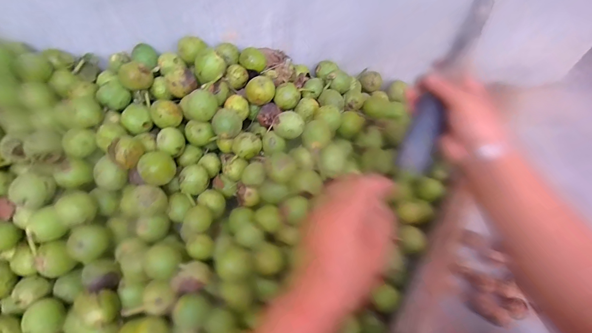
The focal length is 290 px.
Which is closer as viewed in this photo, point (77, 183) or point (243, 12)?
point (77, 183)

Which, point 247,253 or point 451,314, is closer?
point 247,253

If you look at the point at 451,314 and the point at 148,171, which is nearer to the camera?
the point at 148,171

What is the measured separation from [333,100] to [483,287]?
0.393 m

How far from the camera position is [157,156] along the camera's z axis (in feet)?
1.340

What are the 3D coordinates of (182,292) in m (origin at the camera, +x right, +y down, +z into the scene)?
(-0.145, 0.160, 0.373)

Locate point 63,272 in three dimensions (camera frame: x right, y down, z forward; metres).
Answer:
(-0.312, 0.143, 0.392)

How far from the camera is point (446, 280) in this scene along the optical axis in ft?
1.598

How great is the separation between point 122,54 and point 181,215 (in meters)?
0.305

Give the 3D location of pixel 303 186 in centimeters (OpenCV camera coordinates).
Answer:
(1.0, 2.9, 43.0)

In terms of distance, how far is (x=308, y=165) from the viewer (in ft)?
1.489

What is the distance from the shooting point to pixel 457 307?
46.8 centimetres

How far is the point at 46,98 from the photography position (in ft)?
1.482

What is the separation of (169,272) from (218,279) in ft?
0.207

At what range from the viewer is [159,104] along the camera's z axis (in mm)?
434

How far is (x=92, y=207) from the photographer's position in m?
0.399

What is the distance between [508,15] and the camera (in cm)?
59.9

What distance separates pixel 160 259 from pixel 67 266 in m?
0.150

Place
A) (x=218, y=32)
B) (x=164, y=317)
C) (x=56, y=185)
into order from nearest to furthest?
1. (x=164, y=317)
2. (x=56, y=185)
3. (x=218, y=32)

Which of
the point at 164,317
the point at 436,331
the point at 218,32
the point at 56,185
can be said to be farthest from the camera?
the point at 218,32

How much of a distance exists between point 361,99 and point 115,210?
446mm

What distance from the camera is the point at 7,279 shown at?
387 millimetres

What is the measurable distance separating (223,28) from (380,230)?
0.445 metres
